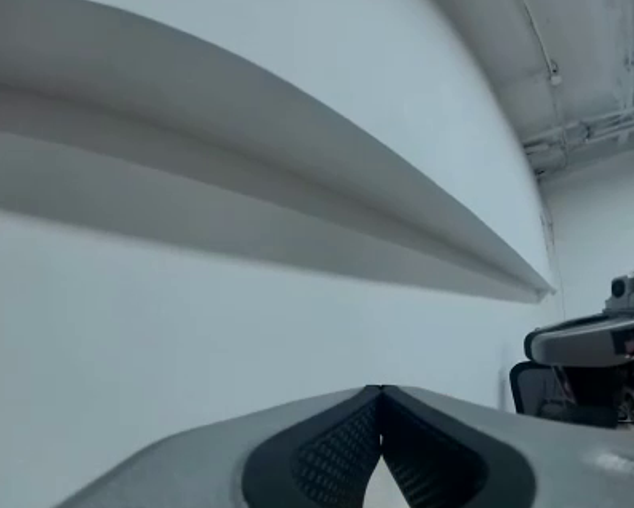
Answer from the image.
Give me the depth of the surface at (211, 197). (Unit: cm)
34.7 cm
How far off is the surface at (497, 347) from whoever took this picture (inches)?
32.2 in
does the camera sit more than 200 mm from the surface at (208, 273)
yes
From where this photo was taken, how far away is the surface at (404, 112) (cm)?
36.7 cm
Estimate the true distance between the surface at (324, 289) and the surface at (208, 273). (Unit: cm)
18.6 cm
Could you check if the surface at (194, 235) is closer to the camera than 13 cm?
no
